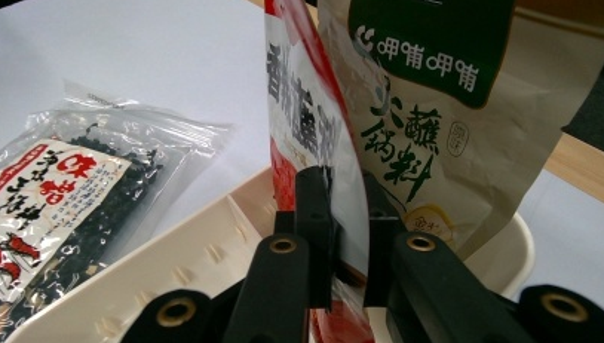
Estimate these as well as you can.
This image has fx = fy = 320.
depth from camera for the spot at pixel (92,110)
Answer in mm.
326mm
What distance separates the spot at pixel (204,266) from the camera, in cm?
22.3cm
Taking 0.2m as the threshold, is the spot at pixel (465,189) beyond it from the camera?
no
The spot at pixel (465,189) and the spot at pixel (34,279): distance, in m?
0.264m
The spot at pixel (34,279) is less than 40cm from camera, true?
yes
